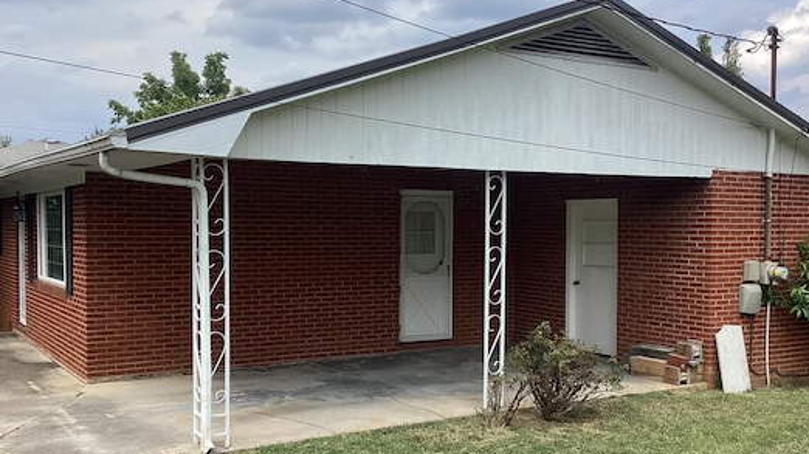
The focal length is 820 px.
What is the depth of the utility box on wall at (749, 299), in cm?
912.5
